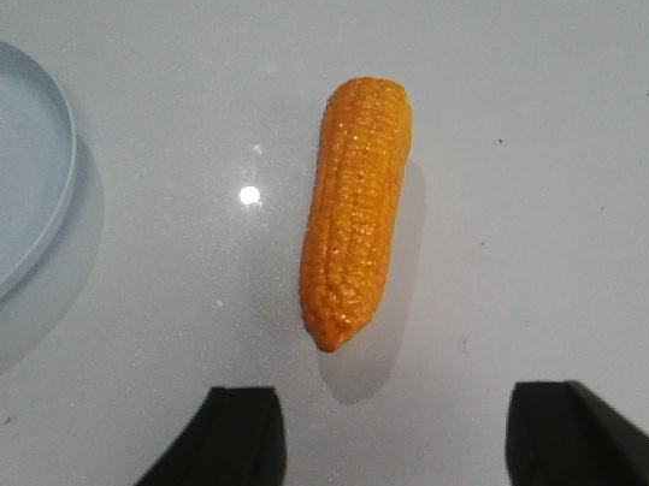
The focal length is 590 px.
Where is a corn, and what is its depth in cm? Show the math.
Position in the image: (365, 141)
Endpoints: (333, 350), (374, 78)
Size in the image = √((374 − 333)² + (350 − 78)²) = 275 px
True size ≈ 13.1 cm
Distance = focal length × true size ÷ size in the image = 590 × 13.1 ÷ 275 = 28.1 cm
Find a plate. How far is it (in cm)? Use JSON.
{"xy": [39, 141], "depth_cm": 31.2}
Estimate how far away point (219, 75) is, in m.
0.336
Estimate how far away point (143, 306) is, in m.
0.276
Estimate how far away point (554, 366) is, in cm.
27.1
